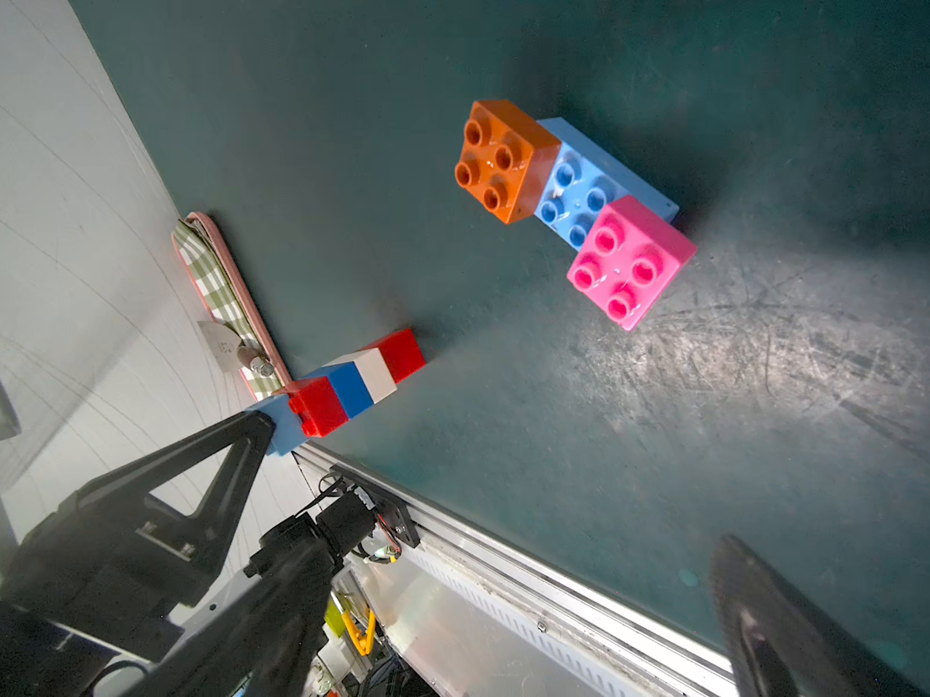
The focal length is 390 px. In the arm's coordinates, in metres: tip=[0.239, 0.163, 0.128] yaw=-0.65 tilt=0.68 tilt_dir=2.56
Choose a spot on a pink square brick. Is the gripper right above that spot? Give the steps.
Pink square brick: at (631, 257)
Spot straight below the gripper: (679, 355)
Error right in the picture ≈ -0.014 m
Error up in the picture ≈ 0.050 m
Picture right, in the arm's axes = (cos(yaw), sin(yaw)) = (cos(-0.65), sin(-0.65)) = (0.796, -0.605)
Picture up, in the arm's axes = (-sin(yaw), cos(yaw)) = (0.605, 0.796)
Move = error right × picture right + error up × picture up = -0.014 × (0.796, -0.605) + 0.050 × (0.605, 0.796) = (0.019, 0.048) m
Target = tip + move = (0.239, 0.163) + (0.019, 0.048) = (0.258, 0.211) m
Distance to move = √(0.019² + 0.048²) = 0.052 m
Lined up (within 0.02 m)? 0.052 ≥ 0.02, so no
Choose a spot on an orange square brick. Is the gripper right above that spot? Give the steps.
Orange square brick: at (511, 148)
Spot straight below the gripper: (679, 355)
Error right in the picture ≈ -0.063 m
Error up in the picture ≈ 0.079 m
Picture right, in the arm's axes = (cos(yaw), sin(yaw)) = (cos(-0.65), sin(-0.65)) = (0.796, -0.605)
Picture up, in the arm's axes = (-sin(yaw), cos(yaw)) = (0.605, 0.796)
Move = error right × picture right + error up × picture up = -0.063 × (0.796, -0.605) + 0.079 × (0.605, 0.796) = (-0.002, 0.101) m
Target = tip + move = (0.239, 0.163) + (-0.002, 0.101) = (0.237, 0.264) m
Distance to move = √((-0.002)² + 0.101²) = 0.101 m
Lined up (within 0.02 m)? 0.101 ≥ 0.02, so no
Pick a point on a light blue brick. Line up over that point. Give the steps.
Light blue brick: at (592, 180)
Spot straight below the gripper: (679, 355)
Error right in the picture ≈ -0.041 m
Error up in the picture ≈ 0.068 m
Picture right, in the arm's axes = (cos(yaw), sin(yaw)) = (cos(-0.65), sin(-0.65)) = (0.796, -0.605)
Picture up, in the arm's axes = (-sin(yaw), cos(yaw)) = (0.605, 0.796)
Move = error right × picture right + error up × picture up = -0.041 × (0.796, -0.605) + 0.068 × (0.605, 0.796) = (0.009, 0.079) m
Target = tip + move = (0.239, 0.163) + (0.009, 0.079) = (0.248, 0.242) m
Distance to move = √(0.009² + 0.079²) = 0.080 m
Lined up already (within 0.02 m)? 0.080 ≥ 0.02, so no
